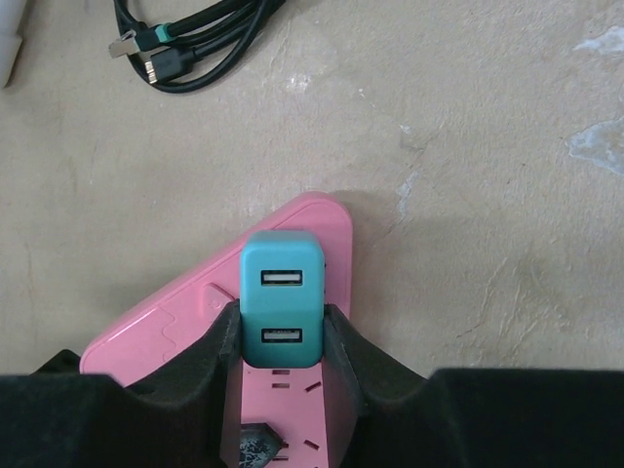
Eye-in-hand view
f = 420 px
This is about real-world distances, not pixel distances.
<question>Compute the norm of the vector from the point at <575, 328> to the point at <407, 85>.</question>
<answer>12.4 centimetres.</answer>
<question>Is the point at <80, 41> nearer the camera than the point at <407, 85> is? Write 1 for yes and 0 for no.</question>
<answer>0</answer>
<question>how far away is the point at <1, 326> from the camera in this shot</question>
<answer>32.7 centimetres.</answer>
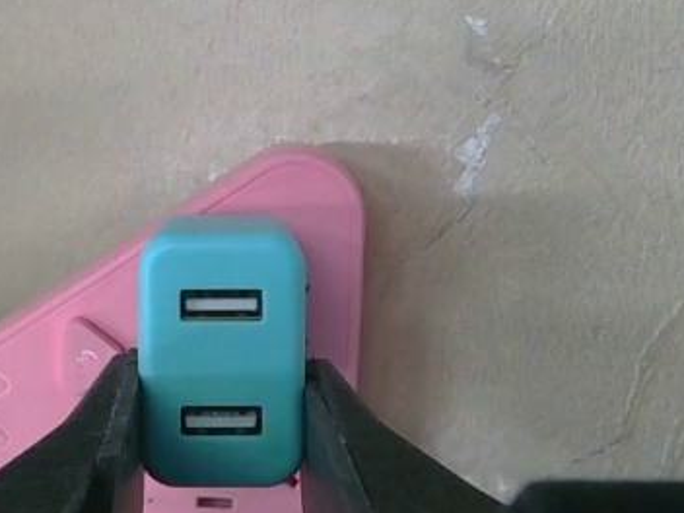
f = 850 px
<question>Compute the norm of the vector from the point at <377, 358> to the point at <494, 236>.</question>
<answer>4.1 centimetres.</answer>
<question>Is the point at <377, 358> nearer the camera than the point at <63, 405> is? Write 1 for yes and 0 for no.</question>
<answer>0</answer>
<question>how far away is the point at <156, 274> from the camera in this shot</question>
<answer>12.4 centimetres.</answer>
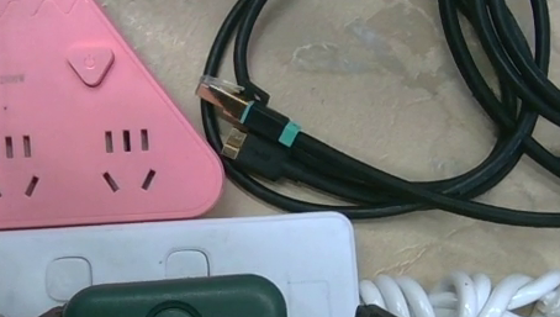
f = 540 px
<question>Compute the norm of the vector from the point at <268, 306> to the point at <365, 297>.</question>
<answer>7.9 centimetres.</answer>
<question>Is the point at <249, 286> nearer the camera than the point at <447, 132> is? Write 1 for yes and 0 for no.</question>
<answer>1</answer>
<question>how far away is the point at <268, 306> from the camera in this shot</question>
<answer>12.9 centimetres.</answer>
